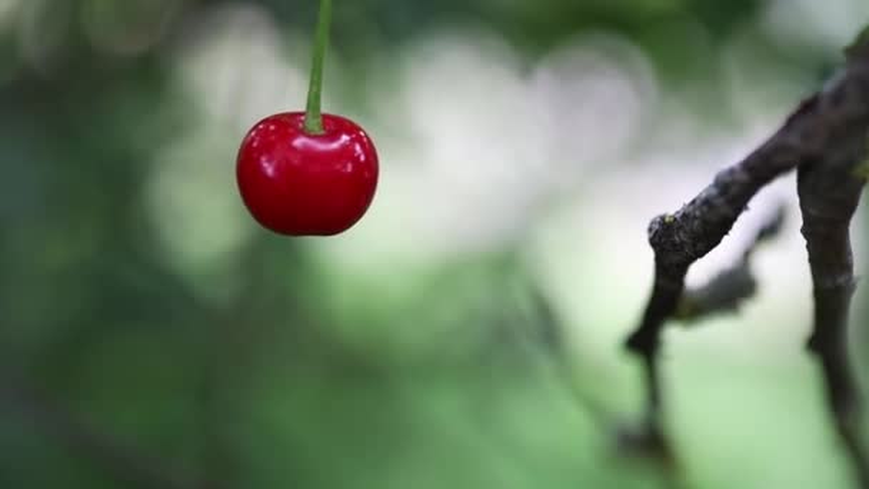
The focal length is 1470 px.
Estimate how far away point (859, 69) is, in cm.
15.1
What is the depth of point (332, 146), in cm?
22.0
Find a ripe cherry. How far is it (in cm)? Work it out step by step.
Pixel: (306, 175)
Opposite edges: (236, 169), (376, 179)
Apparent size = √((376 − 236)² + (179 − 169)²) = 140 px
Actual size ≈ 2.1 cm
Distance from the camera = focal length × actual size ÷ apparent size = 1470 × 2.1 ÷ 140 = 22.1 cm
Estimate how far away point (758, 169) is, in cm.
15.9
